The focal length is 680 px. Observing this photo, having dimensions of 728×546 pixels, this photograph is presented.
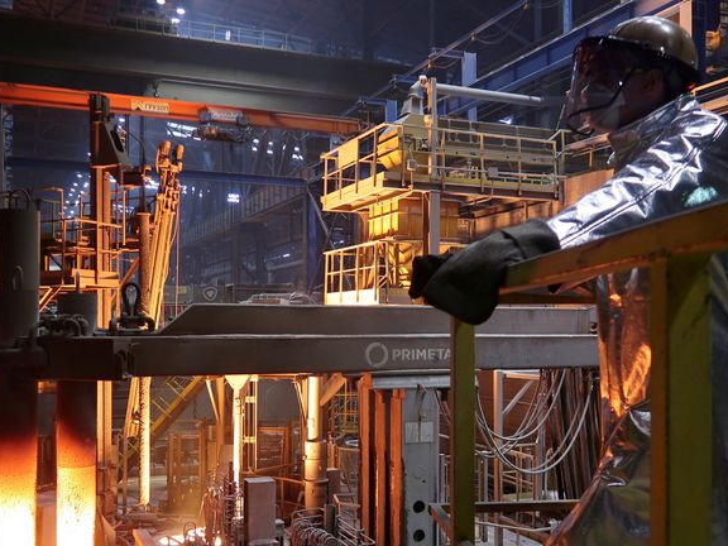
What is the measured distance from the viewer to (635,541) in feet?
6.91

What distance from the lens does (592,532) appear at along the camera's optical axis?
87.9 inches

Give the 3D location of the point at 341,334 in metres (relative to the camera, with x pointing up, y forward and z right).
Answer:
(-0.64, 7.03, -0.23)

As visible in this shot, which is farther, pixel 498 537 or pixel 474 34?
pixel 474 34

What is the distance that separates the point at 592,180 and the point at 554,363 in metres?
9.83

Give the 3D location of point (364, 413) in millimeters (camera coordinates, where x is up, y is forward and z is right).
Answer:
(-1889, 9061, 5)

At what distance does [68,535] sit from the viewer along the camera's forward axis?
19.8 ft

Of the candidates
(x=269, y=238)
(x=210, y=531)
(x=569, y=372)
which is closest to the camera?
(x=569, y=372)

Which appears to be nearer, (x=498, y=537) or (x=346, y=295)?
(x=498, y=537)

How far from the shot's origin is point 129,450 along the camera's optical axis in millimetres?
17562

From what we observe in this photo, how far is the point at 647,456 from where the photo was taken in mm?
2181

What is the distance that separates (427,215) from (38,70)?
11579 mm

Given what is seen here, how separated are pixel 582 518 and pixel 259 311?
463cm

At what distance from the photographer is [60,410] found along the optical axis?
20.7ft

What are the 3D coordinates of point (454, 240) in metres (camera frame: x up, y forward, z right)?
(0.80, 16.90, 2.23)

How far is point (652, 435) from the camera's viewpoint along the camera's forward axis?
1.51m

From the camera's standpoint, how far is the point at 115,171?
576 inches

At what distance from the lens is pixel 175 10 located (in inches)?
945

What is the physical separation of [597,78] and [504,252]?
1088mm

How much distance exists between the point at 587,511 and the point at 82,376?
4798 mm

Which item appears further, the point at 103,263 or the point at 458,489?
the point at 103,263

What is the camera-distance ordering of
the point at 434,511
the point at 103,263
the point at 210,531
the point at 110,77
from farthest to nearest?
1. the point at 110,77
2. the point at 103,263
3. the point at 210,531
4. the point at 434,511

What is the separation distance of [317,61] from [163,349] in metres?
17.0
